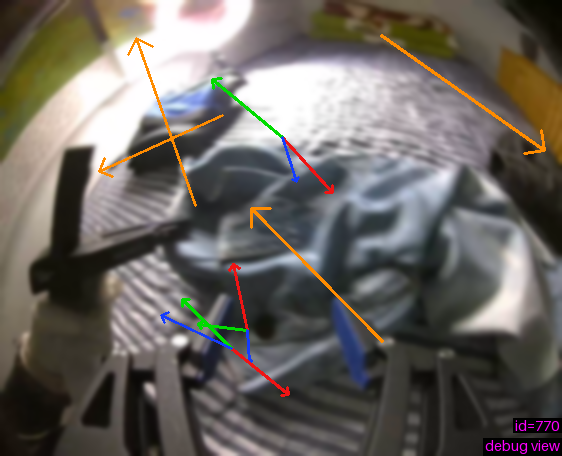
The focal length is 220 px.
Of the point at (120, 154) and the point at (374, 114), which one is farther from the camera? The point at (120, 154).
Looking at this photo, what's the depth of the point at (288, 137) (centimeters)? Approximately 34.3 cm.
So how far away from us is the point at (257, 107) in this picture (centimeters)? Approximately 43.4 cm.
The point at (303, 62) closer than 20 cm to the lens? No.
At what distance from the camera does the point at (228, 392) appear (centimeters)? Approximately 17.4 cm.
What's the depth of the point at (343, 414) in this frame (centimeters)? Approximately 14.0 cm.
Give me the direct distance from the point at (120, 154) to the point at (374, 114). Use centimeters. Approximately 75.2 cm.
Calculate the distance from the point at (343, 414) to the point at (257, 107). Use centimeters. Approximately 55.4 cm.
